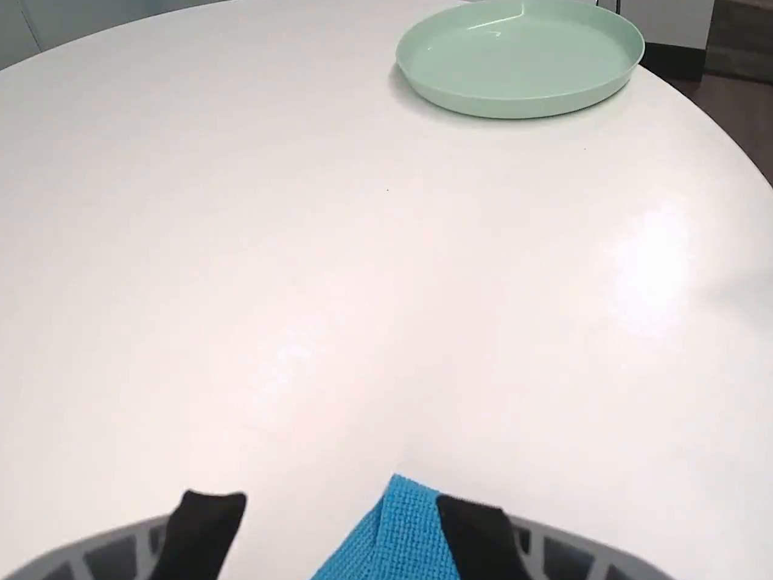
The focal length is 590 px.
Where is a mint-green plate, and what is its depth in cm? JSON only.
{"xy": [504, 58], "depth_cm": 45.5}
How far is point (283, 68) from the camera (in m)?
0.511
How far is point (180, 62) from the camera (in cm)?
56.2
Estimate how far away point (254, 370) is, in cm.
29.0
